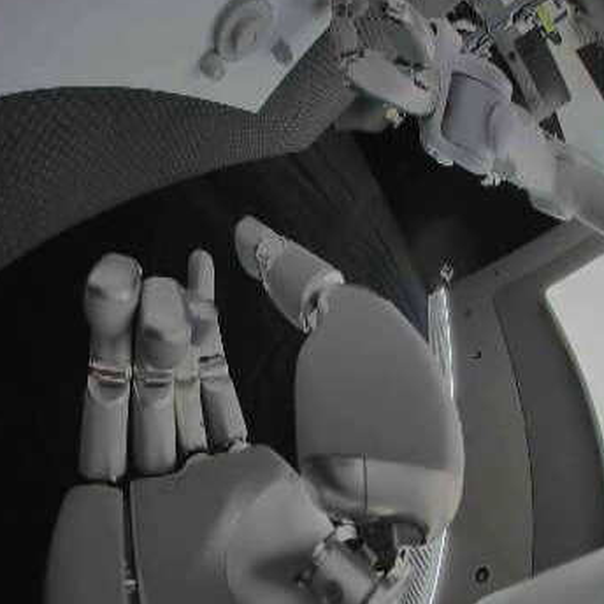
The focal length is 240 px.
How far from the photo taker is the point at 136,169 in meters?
0.219

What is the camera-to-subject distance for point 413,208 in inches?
92.52

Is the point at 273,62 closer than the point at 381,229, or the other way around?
the point at 273,62

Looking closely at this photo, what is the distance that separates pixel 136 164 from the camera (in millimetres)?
213

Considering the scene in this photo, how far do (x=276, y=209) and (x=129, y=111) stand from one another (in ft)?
3.293

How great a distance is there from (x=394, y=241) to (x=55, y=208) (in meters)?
2.421

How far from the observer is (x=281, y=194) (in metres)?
1.184

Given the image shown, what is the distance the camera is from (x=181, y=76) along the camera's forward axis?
0.165 metres

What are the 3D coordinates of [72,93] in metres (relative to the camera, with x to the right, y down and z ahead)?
(-0.155, -0.127, 0.090)

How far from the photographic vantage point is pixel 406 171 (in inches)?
86.44

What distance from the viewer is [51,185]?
0.123 meters

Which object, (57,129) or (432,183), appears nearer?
(57,129)

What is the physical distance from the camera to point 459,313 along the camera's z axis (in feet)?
7.661

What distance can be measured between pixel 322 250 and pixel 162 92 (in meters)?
1.193

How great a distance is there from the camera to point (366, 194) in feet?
6.505

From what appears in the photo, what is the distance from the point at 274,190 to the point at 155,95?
1032mm

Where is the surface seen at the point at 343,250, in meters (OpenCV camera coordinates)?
(0.266, -0.262, 1.505)

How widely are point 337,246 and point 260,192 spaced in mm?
587

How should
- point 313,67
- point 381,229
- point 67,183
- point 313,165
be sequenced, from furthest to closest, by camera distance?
point 381,229 → point 313,165 → point 313,67 → point 67,183

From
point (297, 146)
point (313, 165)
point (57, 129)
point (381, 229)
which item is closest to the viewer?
point (57, 129)

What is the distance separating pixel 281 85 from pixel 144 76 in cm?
24.2

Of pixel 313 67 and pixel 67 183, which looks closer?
pixel 67 183

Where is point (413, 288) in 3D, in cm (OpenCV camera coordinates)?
(118.9, -11.5, 242.1)
